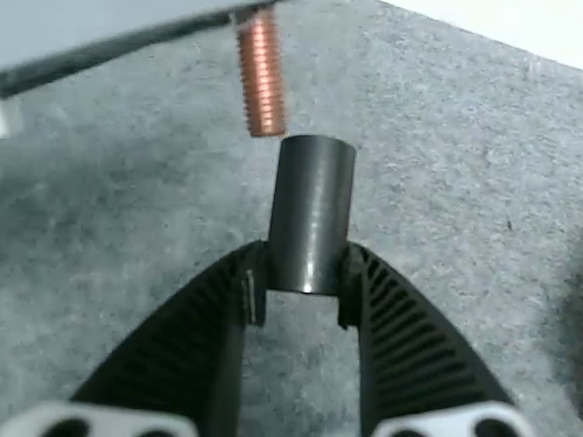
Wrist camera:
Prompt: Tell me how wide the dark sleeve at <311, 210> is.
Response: 2 cm

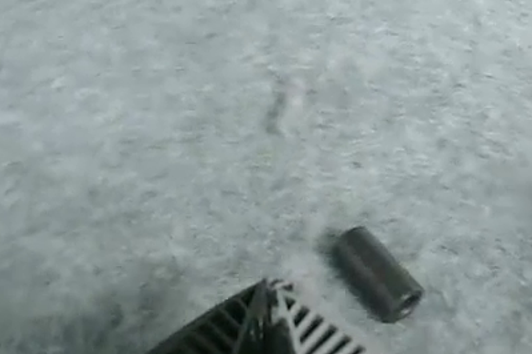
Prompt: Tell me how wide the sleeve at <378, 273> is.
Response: 2 cm

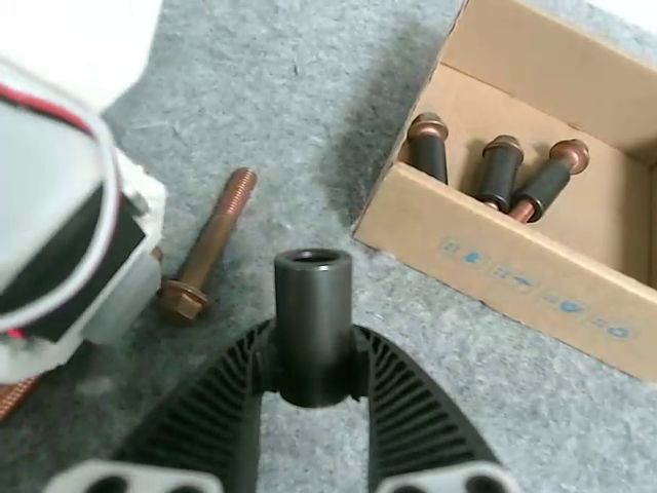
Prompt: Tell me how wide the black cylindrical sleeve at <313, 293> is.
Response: 2 cm

